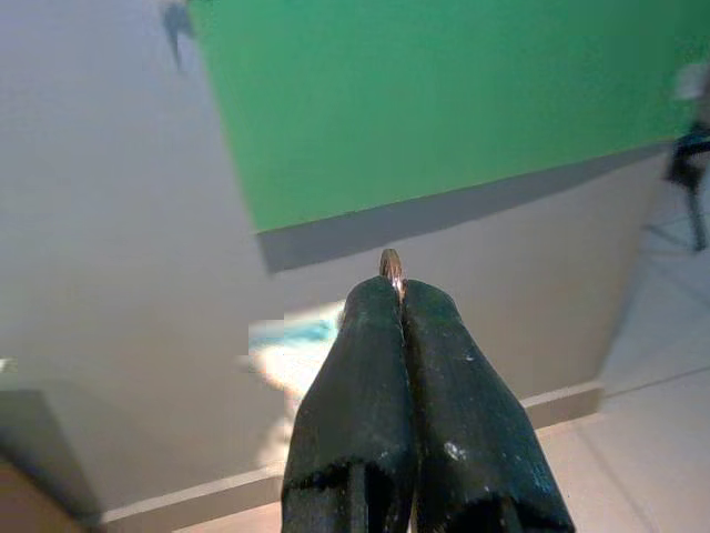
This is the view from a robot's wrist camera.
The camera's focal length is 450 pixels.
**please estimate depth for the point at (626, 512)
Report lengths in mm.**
I'd estimate 802 mm.

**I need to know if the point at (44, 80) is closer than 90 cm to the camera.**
yes

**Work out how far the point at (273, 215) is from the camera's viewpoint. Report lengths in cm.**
Close to 53.5 cm.

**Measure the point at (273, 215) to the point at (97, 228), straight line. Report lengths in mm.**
200 mm

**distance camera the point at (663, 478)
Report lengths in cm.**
Around 83.4 cm.

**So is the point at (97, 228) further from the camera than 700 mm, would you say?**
no

